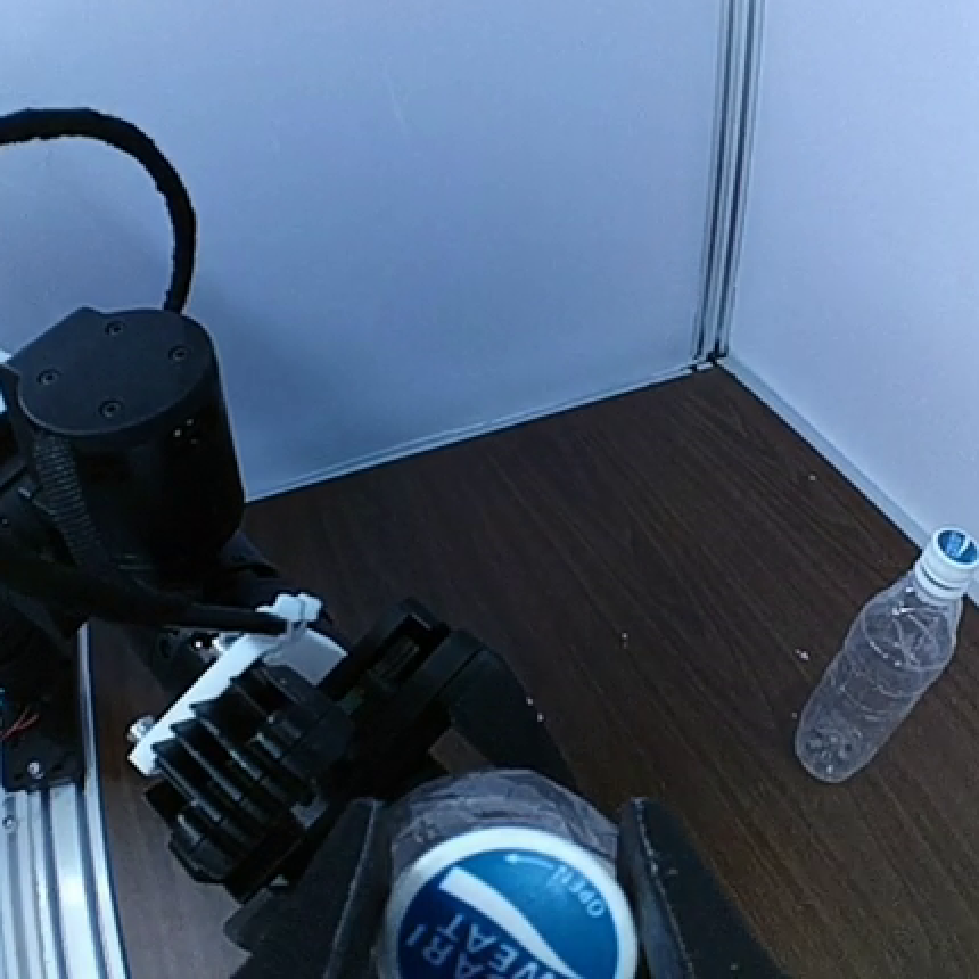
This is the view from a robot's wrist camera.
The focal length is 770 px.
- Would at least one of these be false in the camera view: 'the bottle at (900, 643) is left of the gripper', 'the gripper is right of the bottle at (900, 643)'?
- yes
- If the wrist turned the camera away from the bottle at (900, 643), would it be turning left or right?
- left
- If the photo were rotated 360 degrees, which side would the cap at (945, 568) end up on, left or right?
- right
